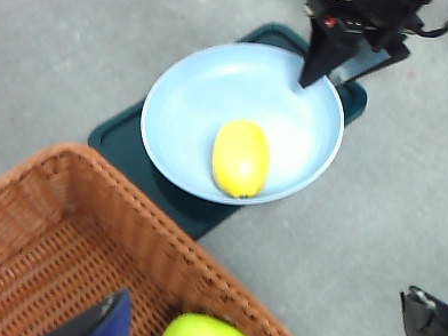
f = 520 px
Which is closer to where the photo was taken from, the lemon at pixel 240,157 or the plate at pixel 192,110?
The lemon
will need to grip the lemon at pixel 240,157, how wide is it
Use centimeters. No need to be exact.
5 cm
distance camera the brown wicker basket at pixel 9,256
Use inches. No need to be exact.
18 in
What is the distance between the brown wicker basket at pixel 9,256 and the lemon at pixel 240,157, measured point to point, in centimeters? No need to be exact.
22 cm
